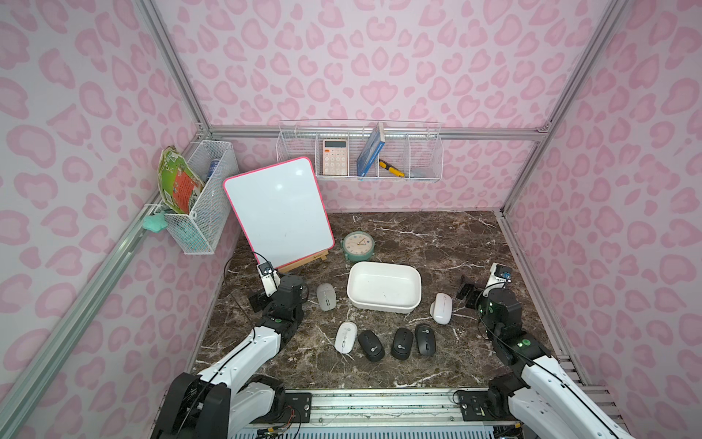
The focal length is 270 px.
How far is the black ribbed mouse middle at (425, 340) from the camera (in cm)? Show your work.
Endpoints: (425, 323), (425, 356)
True size ≈ 9.8 cm
Apparent size = 356 - 323 = 33 px
Distance = focal length * true size / apparent size = 270 * 9.8 / 33 = 80.2 cm
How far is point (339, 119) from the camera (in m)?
0.956
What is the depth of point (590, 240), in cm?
83.9
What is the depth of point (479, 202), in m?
1.244
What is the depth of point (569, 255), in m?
0.916
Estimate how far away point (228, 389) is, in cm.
43.1
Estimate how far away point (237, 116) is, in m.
0.941
